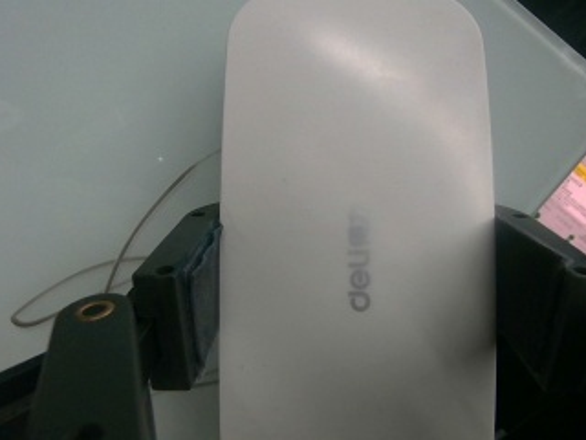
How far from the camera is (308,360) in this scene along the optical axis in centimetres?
8.8

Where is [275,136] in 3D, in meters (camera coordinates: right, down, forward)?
(-0.004, -0.019, 0.091)

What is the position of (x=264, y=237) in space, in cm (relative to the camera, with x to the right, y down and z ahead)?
(-0.6, 0.4, 9.0)

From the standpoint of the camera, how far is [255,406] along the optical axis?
3.50 inches

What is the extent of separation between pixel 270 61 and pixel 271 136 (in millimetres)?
18

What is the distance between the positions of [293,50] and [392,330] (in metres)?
0.067

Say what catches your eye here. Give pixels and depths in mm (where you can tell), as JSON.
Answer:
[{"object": "board", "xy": [72, 118]}, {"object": "eraser", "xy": [356, 228], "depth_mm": 88}]

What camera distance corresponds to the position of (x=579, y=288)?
65 millimetres

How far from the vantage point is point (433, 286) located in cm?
8.6

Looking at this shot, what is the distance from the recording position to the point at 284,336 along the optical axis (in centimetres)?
8.8

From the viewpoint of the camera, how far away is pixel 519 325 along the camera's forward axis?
7.9cm

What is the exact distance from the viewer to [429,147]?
0.088 meters

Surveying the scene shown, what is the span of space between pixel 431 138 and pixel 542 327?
0.045 m

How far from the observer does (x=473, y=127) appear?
88 mm
